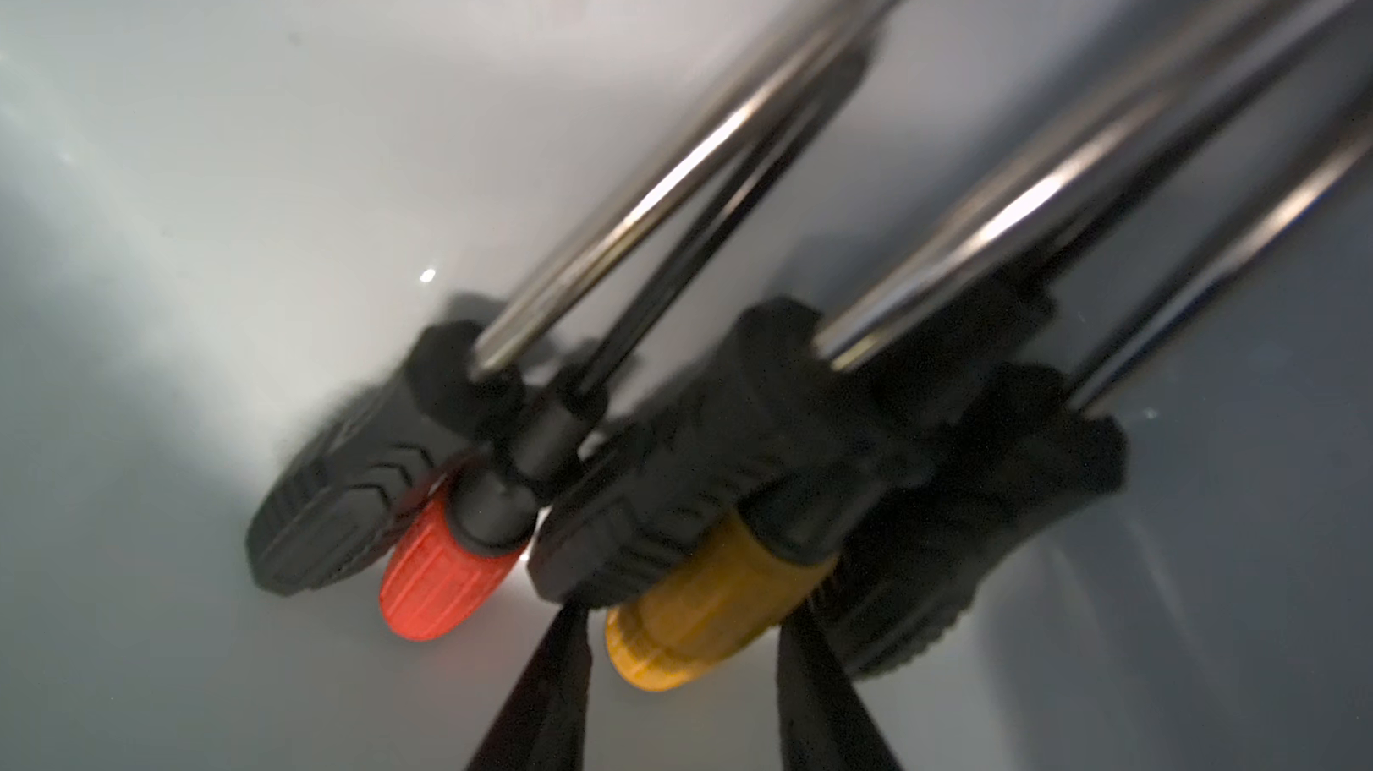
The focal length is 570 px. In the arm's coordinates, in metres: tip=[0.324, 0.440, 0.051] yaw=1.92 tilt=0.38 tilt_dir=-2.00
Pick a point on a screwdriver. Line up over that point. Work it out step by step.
Screwdriver: pixel (345, 498)
Going straight down, the gripper lands at: (692, 661)
Gap right in the picture ≈ -0.053 m
Gap up in the picture ≈ 0.028 m
Picture right, in the arm's axes = (cos(yaw), sin(yaw)) = (cos(1.92), sin(1.92)) = (-0.342, 0.940)
Picture up, in the arm's axes = (-sin(yaw), cos(yaw)) = (-0.940, -0.342)
Move = gap right · picture right + gap up · picture up = -0.053 · (-0.342, 0.940) + 0.028 · (-0.940, -0.342) = (-0.008, -0.059) m
New position = tip + move = (0.324, 0.440) + (-0.008, -0.059) = (0.316, 0.381) m
Length of the move = √((-0.008)² + (-0.059)²) = 0.060 m
Already lined up (within 0.02 m)? 0.060 ≥ 0.02, so no
